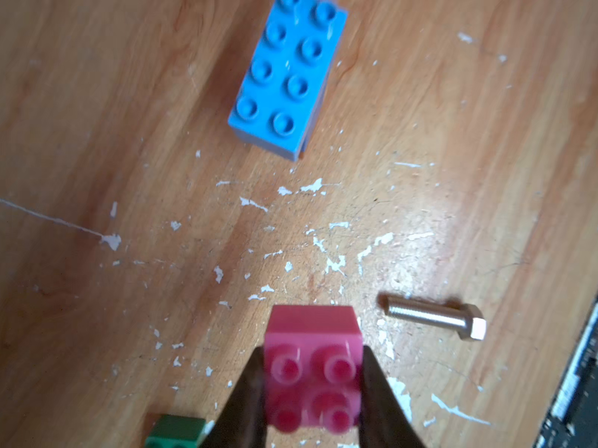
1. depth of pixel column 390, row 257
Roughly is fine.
19 centimeters
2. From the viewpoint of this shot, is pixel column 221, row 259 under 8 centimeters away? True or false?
false
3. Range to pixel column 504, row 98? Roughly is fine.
19 centimeters
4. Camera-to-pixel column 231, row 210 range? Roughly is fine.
18 centimeters
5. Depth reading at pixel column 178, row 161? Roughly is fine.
18 centimeters
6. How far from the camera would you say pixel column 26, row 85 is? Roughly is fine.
18 centimeters
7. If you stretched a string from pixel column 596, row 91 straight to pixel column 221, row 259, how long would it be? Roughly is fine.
32 centimeters
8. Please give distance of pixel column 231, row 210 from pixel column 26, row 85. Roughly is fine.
16 centimeters
